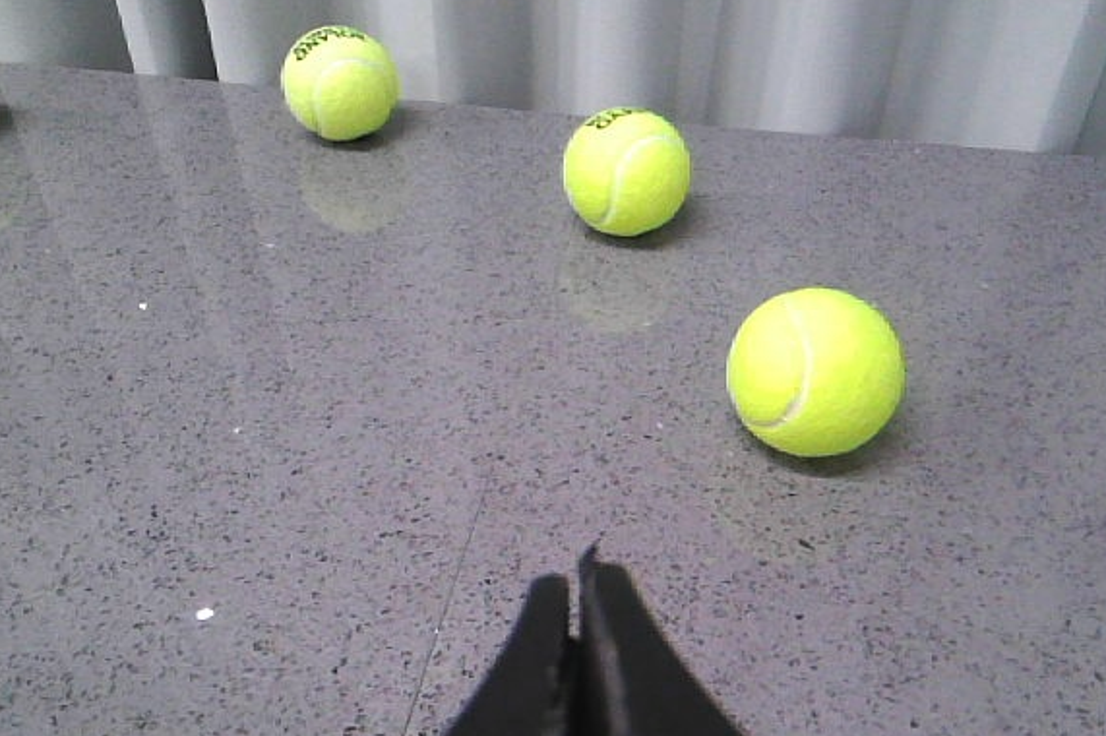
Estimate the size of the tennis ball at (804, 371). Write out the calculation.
Physical span ~ 6.6 cm
Edges: (727, 371), (903, 371)
Span in pixels = 903 - 727 = 176 px
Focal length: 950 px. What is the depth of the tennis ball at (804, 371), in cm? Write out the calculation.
Depth = focal length * physical span / span in pixels = 950 * 6.6 / 176 = 35.6 cm
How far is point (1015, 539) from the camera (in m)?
0.358
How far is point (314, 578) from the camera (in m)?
0.335
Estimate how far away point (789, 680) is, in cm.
30.8
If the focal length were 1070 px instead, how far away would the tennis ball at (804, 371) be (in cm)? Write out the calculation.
Depth = focal length * physical span / span in pixels = 1070 * 6.6 / 176 = 40.1 cm
